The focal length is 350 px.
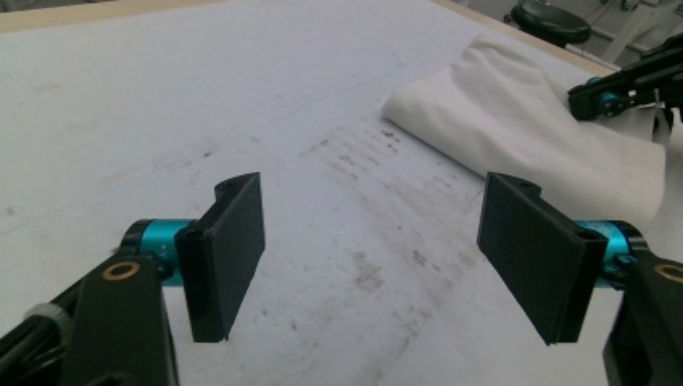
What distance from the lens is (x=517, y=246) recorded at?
90 mm

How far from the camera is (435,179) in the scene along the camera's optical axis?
232 mm

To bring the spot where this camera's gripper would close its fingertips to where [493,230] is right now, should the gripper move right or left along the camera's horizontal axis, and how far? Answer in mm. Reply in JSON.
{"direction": "right", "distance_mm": 36}

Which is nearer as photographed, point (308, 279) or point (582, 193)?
point (308, 279)

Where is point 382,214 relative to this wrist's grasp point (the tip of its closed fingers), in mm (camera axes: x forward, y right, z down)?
(89, 14, 5)

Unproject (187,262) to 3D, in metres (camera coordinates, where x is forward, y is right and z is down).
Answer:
(0.072, -0.032, 0.014)

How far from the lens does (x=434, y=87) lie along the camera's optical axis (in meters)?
0.279

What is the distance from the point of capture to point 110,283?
6.3 centimetres

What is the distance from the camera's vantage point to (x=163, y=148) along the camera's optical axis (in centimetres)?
21.1

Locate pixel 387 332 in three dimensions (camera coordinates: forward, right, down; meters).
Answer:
(0.154, 0.020, 0.062)

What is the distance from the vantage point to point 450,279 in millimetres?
179

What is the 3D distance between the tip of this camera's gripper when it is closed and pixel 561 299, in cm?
5.6

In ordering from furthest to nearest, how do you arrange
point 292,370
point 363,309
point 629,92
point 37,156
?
point 629,92 → point 37,156 → point 363,309 → point 292,370

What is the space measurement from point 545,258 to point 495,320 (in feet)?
0.333

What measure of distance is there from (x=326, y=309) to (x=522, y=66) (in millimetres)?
269

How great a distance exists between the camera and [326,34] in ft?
1.201

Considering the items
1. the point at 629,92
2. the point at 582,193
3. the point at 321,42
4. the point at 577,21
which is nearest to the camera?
the point at 582,193

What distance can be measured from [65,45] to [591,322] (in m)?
0.399

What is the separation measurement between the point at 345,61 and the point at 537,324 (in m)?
0.295

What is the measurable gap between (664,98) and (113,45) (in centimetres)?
44.2

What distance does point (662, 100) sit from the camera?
0.274 m

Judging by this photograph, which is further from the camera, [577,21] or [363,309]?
[577,21]

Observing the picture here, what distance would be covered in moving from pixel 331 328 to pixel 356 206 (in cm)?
7.4

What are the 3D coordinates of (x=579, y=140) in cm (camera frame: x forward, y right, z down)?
(25.7, 17.6, -3.9)

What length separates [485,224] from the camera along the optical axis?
0.373 feet

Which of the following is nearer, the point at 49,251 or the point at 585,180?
the point at 49,251

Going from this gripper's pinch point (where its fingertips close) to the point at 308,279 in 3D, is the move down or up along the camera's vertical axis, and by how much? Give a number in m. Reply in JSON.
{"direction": "down", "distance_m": 0.033}
